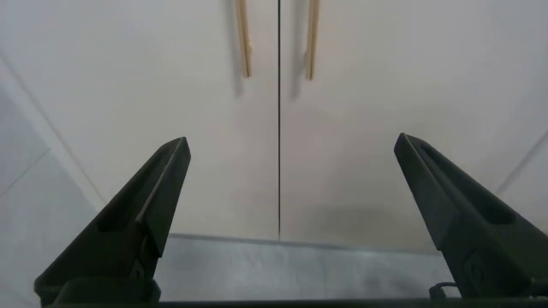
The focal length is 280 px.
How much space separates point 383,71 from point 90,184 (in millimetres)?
600

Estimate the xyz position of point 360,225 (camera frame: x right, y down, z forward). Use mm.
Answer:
(192, 152, 608)

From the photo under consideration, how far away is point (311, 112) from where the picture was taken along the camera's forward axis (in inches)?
15.91

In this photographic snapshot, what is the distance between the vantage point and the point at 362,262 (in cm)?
78.4

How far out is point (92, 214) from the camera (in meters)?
0.655

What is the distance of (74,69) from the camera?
387mm

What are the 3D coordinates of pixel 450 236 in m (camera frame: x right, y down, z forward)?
(0.058, 0.026, 0.089)

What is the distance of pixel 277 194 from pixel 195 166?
16.7 cm

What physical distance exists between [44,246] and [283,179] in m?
0.489

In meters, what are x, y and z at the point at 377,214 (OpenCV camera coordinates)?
(0.217, 0.120, 0.573)

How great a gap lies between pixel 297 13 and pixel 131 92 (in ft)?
0.863

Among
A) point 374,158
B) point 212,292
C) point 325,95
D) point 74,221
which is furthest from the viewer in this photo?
point 212,292

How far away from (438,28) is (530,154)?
28.5cm

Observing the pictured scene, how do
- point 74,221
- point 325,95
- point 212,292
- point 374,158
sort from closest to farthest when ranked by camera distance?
point 325,95 < point 374,158 < point 74,221 < point 212,292

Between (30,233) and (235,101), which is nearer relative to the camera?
(235,101)

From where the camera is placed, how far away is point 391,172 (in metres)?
0.480

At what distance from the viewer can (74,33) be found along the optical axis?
350 mm

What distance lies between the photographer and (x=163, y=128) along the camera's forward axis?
451 mm

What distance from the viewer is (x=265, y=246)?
83.3 cm

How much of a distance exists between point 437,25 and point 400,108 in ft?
0.370

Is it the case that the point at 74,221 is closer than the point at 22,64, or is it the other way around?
the point at 22,64

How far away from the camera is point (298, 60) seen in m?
0.348

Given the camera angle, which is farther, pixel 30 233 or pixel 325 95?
pixel 30 233
